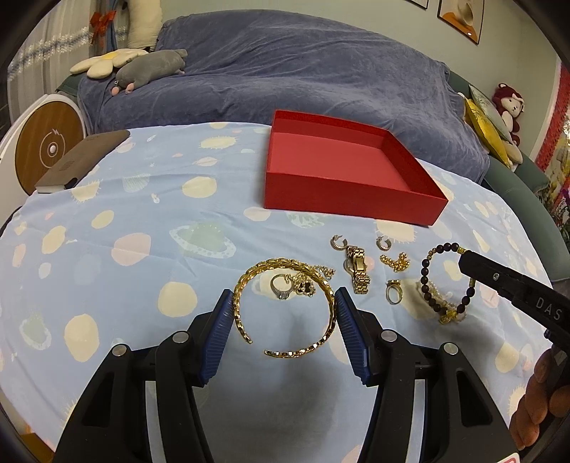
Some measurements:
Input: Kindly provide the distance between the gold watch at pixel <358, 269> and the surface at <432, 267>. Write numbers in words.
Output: Eleven centimetres
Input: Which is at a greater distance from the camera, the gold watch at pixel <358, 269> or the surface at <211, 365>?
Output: The gold watch at pixel <358, 269>
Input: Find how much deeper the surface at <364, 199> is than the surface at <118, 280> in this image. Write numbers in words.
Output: Eight centimetres
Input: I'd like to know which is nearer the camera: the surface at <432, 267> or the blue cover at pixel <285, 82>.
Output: The surface at <432, 267>
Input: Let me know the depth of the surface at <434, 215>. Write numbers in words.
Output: Twenty-five centimetres
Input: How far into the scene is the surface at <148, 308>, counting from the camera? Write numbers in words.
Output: Fifteen centimetres
